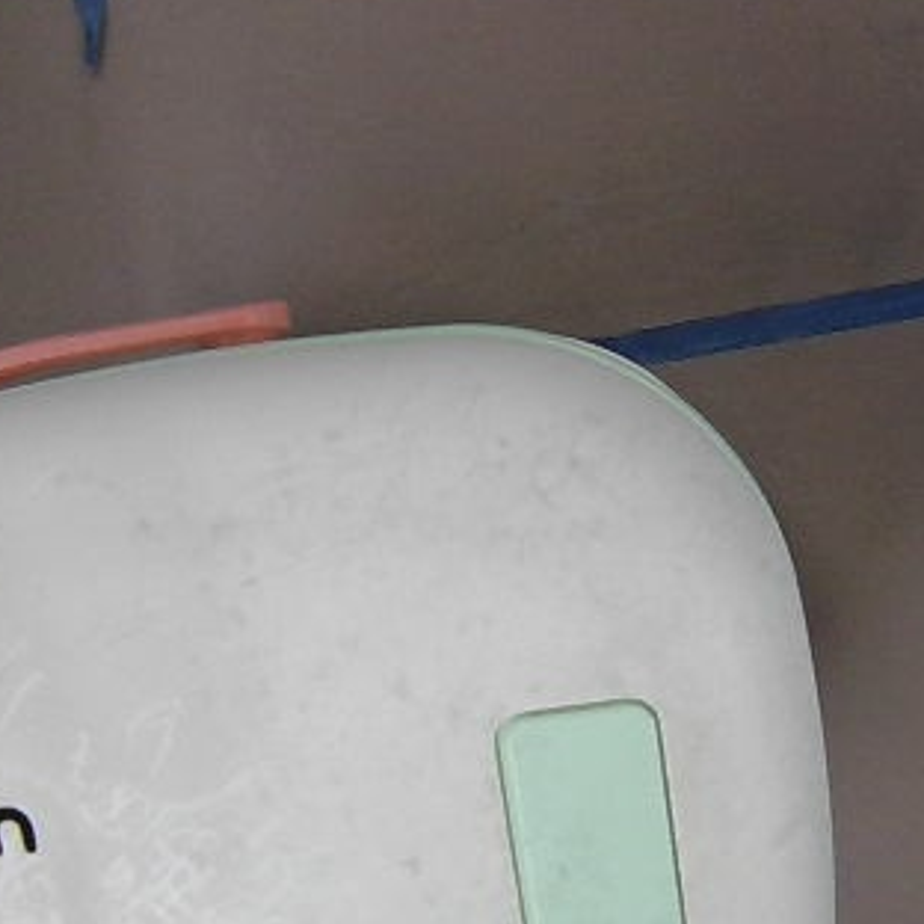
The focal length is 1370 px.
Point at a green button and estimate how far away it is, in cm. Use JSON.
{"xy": [581, 768], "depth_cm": 21.7}
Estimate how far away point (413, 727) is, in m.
0.22
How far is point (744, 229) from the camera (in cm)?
37.5
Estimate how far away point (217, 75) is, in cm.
37.3
